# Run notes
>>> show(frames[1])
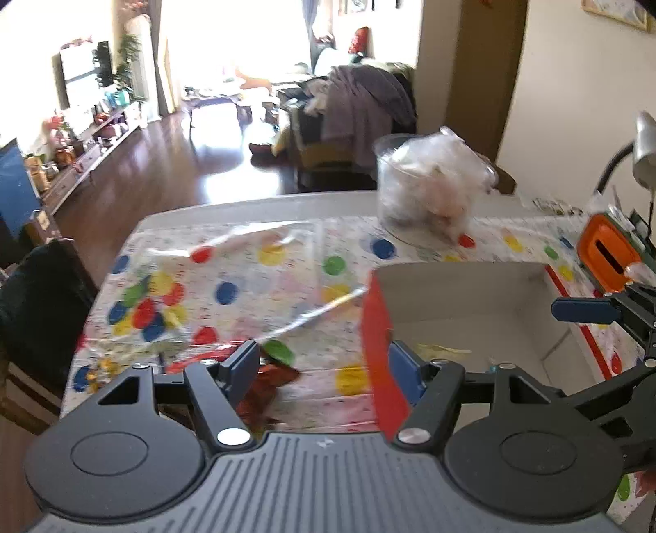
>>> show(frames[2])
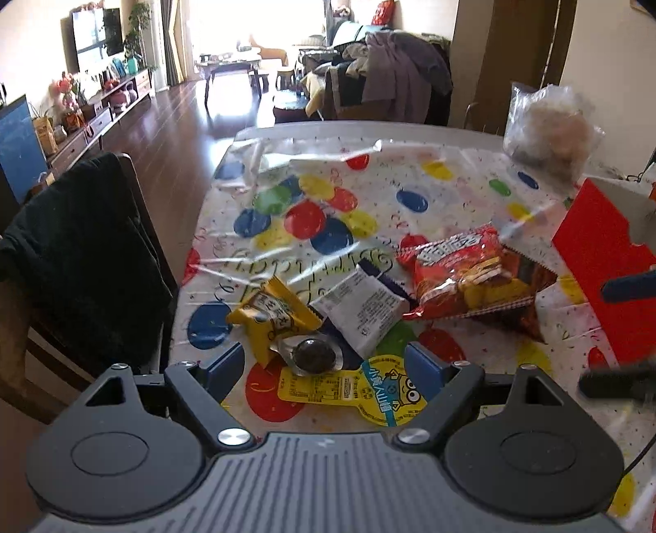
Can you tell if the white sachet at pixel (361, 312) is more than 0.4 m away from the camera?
No.
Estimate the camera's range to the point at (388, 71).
About 1.52 m.
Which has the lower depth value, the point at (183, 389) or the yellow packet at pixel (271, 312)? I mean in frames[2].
The point at (183, 389).
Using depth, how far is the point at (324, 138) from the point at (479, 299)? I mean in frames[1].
About 1.68 m.
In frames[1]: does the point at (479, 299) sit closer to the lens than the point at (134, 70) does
Yes.
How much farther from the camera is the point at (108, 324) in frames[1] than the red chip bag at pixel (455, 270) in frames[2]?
0.18 m.
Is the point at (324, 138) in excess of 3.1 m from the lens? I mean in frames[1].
No.
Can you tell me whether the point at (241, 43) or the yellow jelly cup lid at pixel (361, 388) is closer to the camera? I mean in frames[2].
The yellow jelly cup lid at pixel (361, 388).
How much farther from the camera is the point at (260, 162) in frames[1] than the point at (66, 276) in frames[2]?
2.25 m.
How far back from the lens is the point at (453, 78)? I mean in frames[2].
About 1.74 m.
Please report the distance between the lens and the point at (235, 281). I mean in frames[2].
About 0.26 m.
